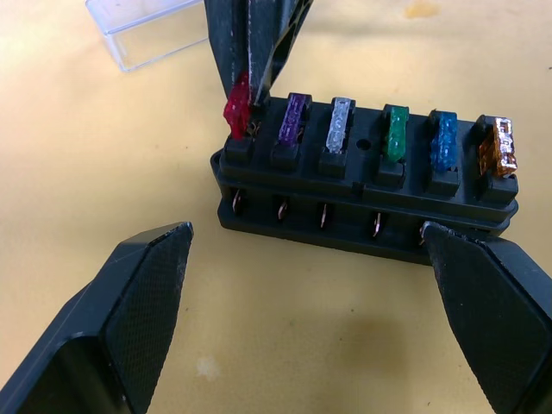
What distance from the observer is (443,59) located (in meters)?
0.176

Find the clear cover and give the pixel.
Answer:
(151, 29)

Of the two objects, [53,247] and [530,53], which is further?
[530,53]

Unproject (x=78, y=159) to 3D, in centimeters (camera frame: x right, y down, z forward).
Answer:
(-9.3, -2.1, 15.6)

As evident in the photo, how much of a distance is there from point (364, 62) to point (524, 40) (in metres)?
0.088

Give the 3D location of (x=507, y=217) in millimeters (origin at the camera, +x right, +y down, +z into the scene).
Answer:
(69, 4, 101)

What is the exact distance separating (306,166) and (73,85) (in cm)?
15.2

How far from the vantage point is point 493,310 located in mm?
69

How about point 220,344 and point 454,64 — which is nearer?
point 220,344

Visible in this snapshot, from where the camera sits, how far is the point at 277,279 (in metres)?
0.122

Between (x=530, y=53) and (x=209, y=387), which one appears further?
(x=530, y=53)

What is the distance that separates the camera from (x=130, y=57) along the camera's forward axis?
191 millimetres

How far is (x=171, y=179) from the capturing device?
147mm

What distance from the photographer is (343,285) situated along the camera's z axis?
4.67 inches

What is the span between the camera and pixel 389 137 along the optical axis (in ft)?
0.342

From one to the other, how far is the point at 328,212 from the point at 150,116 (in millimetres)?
106

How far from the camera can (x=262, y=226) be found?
0.397 feet

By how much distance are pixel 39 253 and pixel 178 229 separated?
0.257 ft
